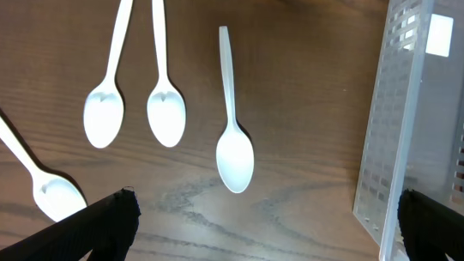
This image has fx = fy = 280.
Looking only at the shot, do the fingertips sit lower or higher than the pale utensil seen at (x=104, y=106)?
Lower.

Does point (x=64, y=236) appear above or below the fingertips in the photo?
Below.

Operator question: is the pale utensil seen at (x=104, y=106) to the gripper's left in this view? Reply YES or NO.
YES.

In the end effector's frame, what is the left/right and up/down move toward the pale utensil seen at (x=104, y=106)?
Left: 6.3 inches, down: 1.9 inches.

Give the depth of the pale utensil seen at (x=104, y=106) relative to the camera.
10.8 inches.

